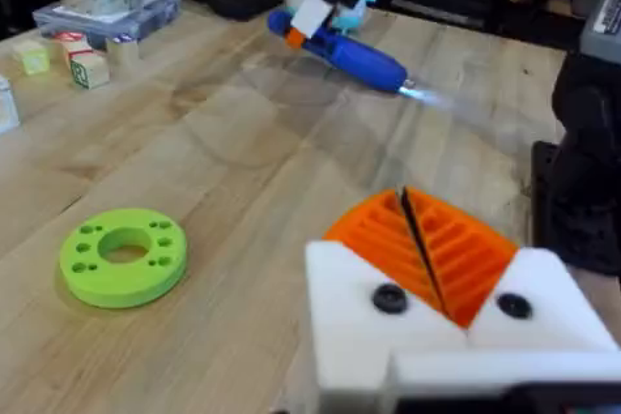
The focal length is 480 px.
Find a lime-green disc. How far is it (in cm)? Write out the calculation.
Position in the image: (109, 284)
Edge pixels: (60, 258), (184, 258)
Size in the image = 184 - 60 = 124 px
True size ≈ 8.7 cm
Depth = focal length * true size / size in the image = 480 * 8.7 / 124 = 33.7 cm
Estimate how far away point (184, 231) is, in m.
0.40
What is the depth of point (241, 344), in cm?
32.0
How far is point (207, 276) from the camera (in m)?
0.36
